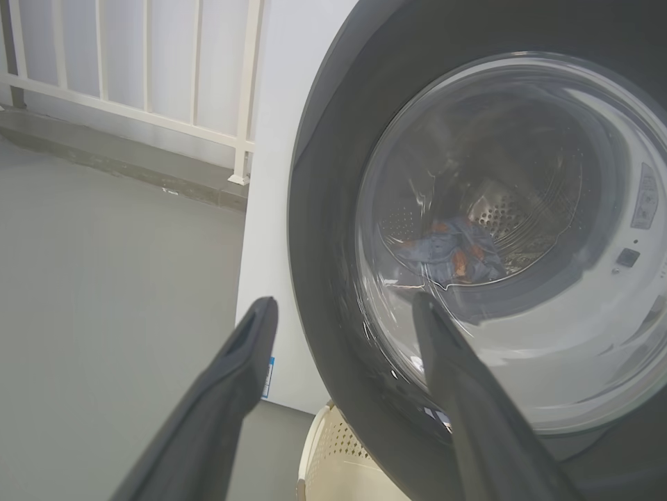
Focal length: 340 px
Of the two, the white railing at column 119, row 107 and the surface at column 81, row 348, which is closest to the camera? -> The surface at column 81, row 348
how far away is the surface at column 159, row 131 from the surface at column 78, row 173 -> 28.6 cm
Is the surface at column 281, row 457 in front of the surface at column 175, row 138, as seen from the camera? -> Yes
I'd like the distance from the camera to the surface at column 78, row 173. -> 110.7 cm
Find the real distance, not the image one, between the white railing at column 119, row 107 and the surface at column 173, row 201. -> 34.3 cm
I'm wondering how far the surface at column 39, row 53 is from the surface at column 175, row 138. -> 47.4 cm
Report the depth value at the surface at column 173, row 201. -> 109.3 cm
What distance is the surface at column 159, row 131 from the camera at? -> 113.6 cm
